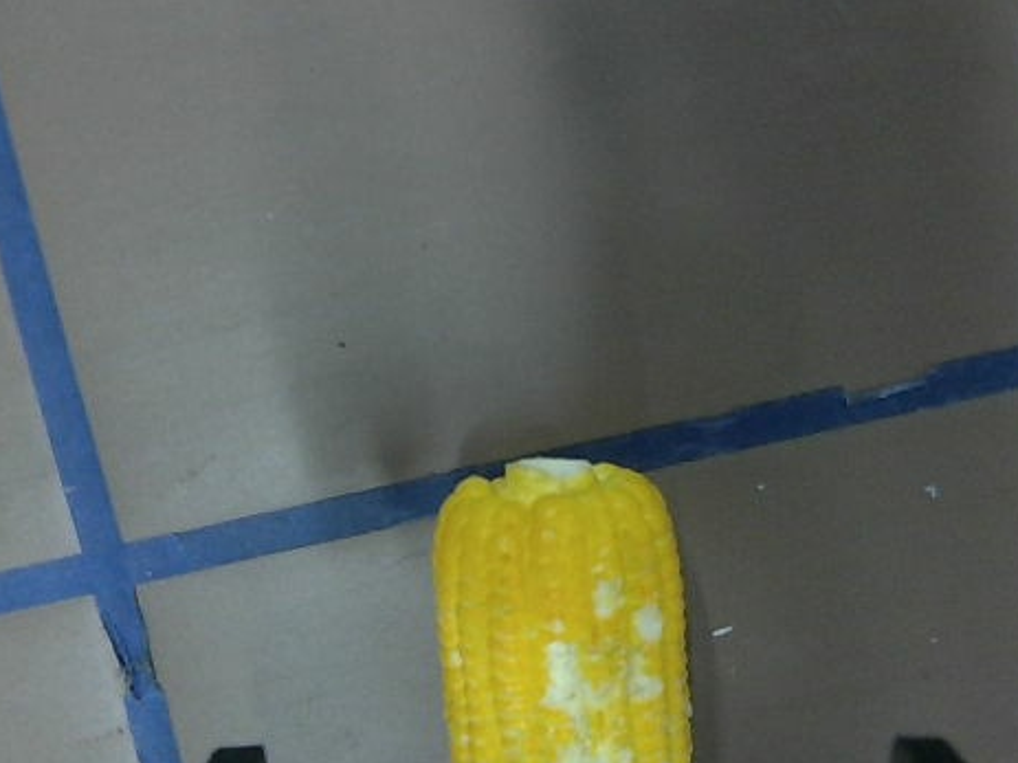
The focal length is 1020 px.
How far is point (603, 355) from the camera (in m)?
0.233
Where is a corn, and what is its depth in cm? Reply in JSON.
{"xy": [561, 627], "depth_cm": 18.9}
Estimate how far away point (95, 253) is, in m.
0.229
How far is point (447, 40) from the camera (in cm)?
22.5
